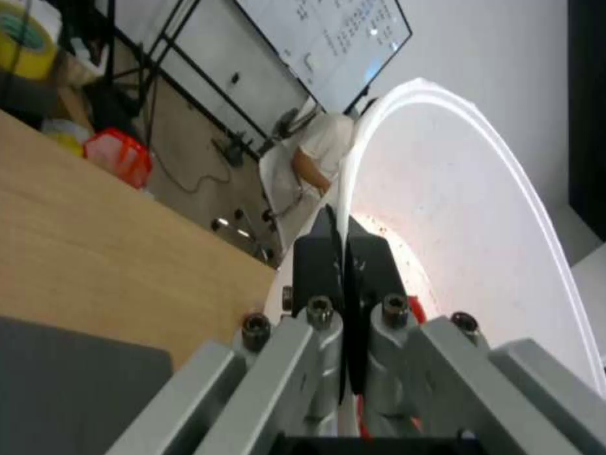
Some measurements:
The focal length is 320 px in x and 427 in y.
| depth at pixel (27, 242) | 43.3 centimetres |
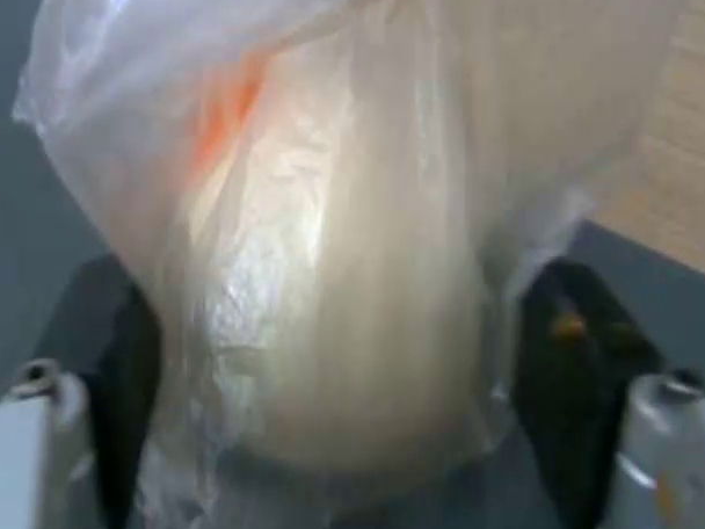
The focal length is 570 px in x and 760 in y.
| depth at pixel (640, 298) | 15.8 centimetres |
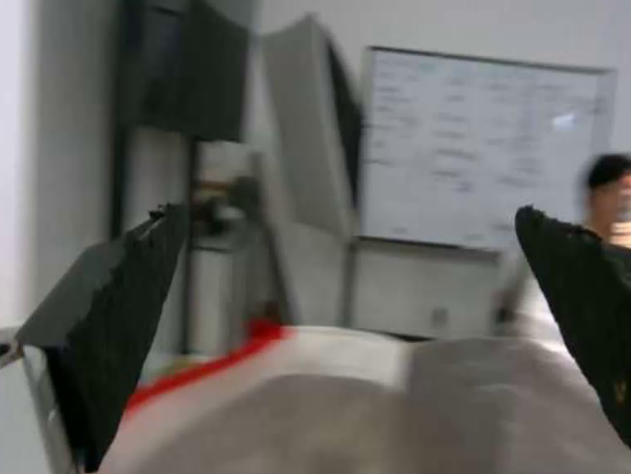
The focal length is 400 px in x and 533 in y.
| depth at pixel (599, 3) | 259.2 centimetres |
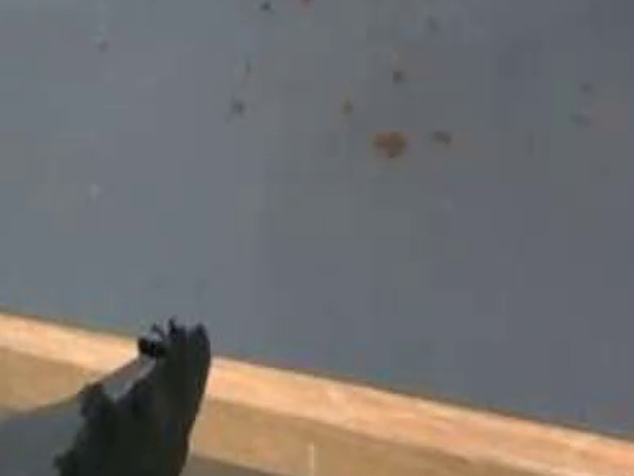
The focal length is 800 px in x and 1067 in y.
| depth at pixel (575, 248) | 28.0 centimetres |
